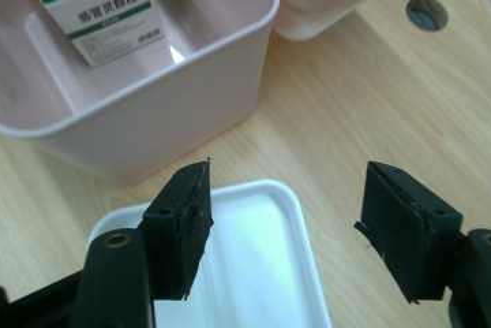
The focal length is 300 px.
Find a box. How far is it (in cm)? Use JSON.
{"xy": [109, 26], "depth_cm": 25.3}
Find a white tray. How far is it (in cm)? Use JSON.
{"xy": [255, 290], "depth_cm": 23.7}
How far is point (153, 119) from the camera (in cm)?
17.9
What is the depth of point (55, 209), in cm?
24.2
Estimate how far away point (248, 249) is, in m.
0.245
